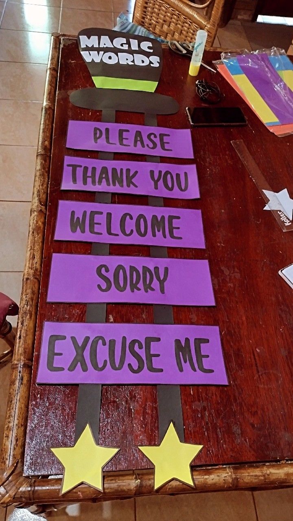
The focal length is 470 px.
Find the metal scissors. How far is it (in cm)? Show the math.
Pixel: (185, 51)
Endpoints: (170, 41), (216, 71)
Size in the image = √((216 − 170)² + (71 − 41)²) = 55 px
Actual size ≈ 15.6 cm
Distance = focal length × actual size / size in the image = 470 × 15.6 / 55 = 133.3 cm
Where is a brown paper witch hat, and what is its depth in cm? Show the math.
Pixel: (122, 72)
Endpoints: (78, 36), (172, 113)
Size in the image = √((172 − 78)² + (113 − 36)²) = 122 px
Actual size ≈ 32.8 cm
Distance = focal length × actual size / size in the image = 470 × 32.8 / 122 = 126.4 cm
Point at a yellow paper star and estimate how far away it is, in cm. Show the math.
Pixel: (84, 462)
Endpoints: (60, 493), (96, 444)
Size in the image = √((96 − 60)² + (493 − 444)²) = 61 px
Actual size ≈ 10.4 cm
Distance = focal length × actual size / size in the image = 470 × 10.4 / 61 = 80.1 cm
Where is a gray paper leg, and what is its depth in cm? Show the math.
Pixel: (92, 316)
Endpoints: (95, 441), (108, 110)
Size in the image = √((108 − 95)² + (441 − 110)²) = 331 px
Actual size ≈ 59.5 cm
Distance = focal length × actual size / size in the image = 470 × 59.5 / 331 = 84.5 cm
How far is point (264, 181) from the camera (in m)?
1.14
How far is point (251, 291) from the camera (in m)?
0.99
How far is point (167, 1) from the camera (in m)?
1.55
